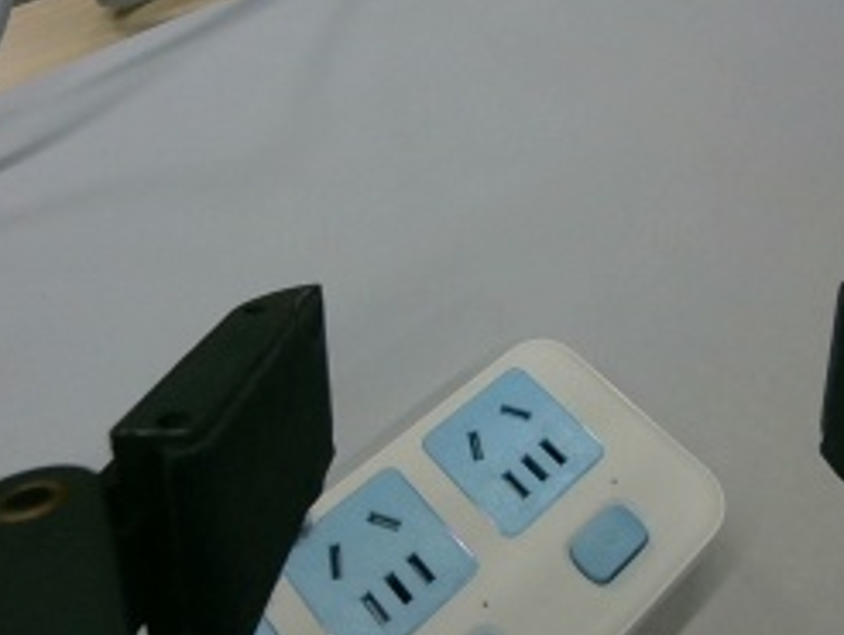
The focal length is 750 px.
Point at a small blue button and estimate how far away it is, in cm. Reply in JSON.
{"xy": [608, 544], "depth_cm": 17.3}
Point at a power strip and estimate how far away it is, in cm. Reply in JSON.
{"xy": [502, 540], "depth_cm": 17.3}
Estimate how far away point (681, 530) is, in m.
0.18
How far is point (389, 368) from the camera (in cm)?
23.5
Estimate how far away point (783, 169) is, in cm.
29.7
